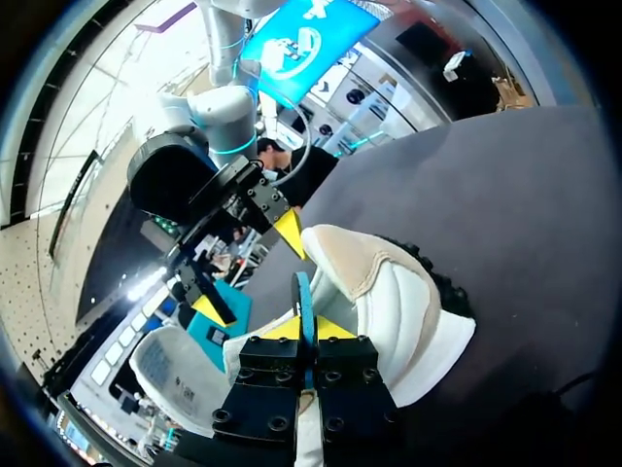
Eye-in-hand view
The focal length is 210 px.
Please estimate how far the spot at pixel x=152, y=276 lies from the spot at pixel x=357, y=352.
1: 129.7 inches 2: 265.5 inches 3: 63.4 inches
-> 2
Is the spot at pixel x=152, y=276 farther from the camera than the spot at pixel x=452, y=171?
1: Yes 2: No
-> 1
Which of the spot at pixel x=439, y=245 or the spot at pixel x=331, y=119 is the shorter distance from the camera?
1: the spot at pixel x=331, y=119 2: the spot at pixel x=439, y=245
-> 2
